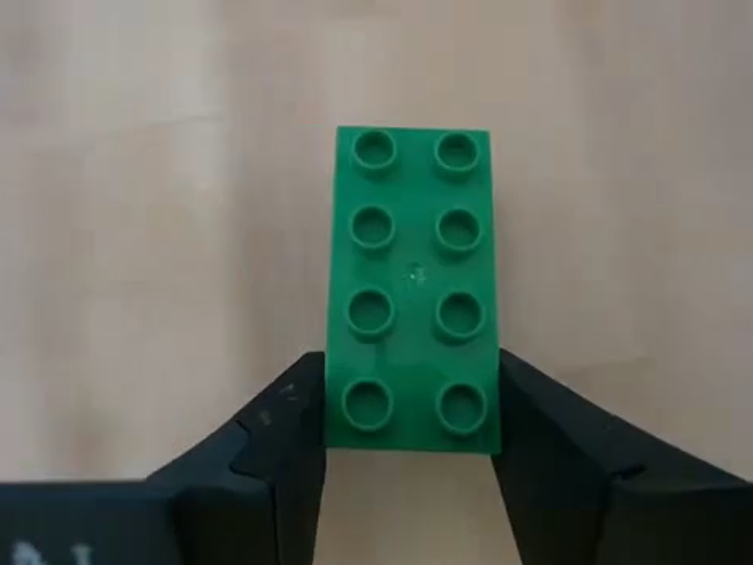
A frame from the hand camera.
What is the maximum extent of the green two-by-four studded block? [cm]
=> Around 5.9 centimetres, longest side.
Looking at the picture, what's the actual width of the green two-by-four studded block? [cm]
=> Roughly 3.0 centimetres.
